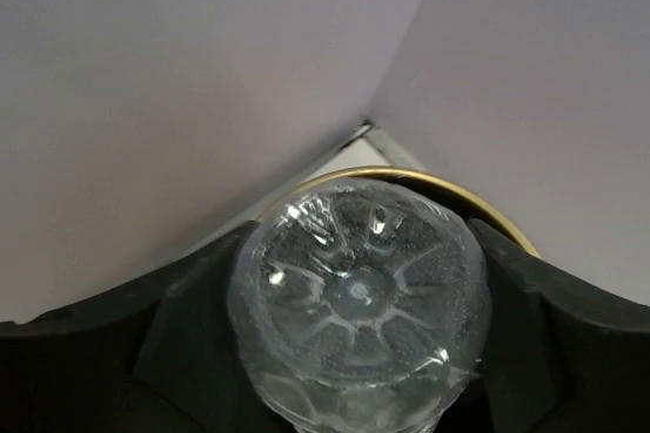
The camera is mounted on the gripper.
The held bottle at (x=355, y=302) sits 30 mm from the gripper's fingertips.
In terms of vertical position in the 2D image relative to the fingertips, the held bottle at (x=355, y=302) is further down.
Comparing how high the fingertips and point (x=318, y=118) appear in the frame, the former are lower.
